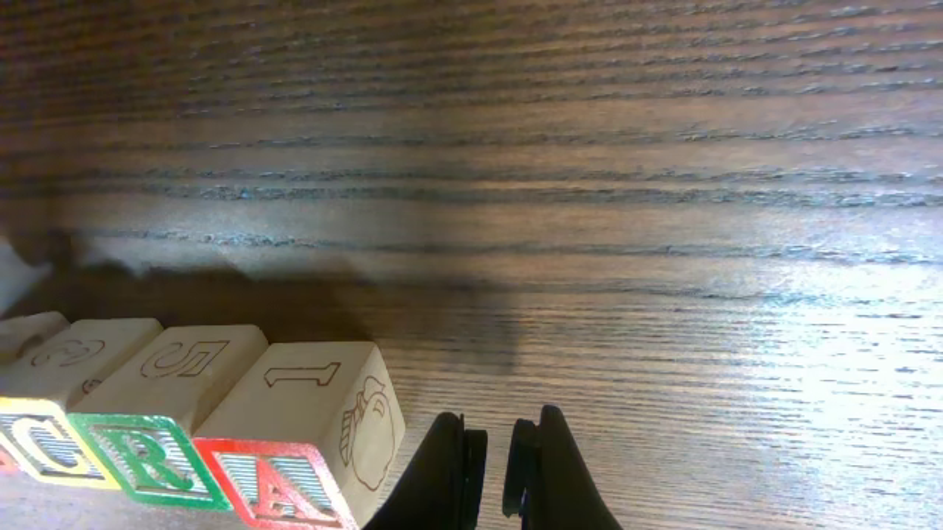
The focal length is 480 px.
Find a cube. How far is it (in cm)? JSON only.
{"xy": [299, 436], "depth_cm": 9.0}
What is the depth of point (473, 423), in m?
0.120
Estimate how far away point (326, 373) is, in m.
0.105
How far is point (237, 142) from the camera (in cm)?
9.5
